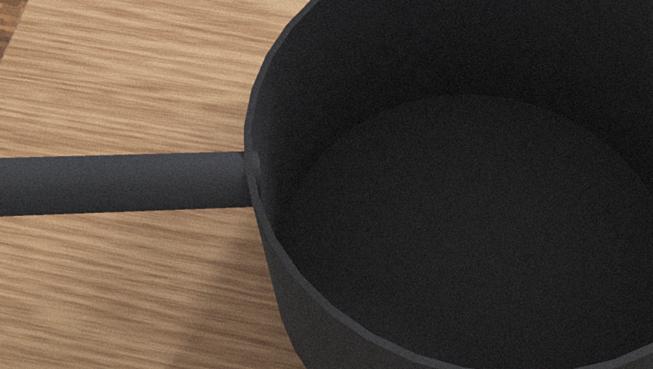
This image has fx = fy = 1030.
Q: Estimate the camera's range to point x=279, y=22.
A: about 57.3 cm
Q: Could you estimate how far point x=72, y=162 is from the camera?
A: about 38.3 cm
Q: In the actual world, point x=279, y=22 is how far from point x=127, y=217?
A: about 14.1 cm
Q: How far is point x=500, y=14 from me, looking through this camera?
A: about 48.3 cm
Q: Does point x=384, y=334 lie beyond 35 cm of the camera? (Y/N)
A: Y
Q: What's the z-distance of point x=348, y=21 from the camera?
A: about 45.9 cm
